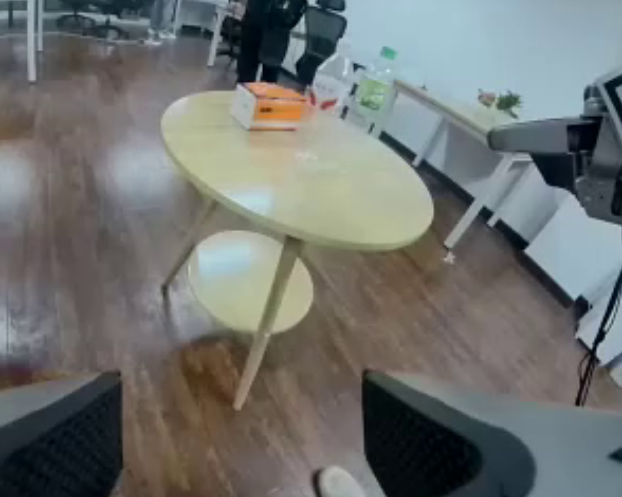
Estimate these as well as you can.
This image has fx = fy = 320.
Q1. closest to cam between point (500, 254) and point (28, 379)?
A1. point (28, 379)

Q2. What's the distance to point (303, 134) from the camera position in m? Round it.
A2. 0.7

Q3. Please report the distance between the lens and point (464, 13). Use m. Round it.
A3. 2.3

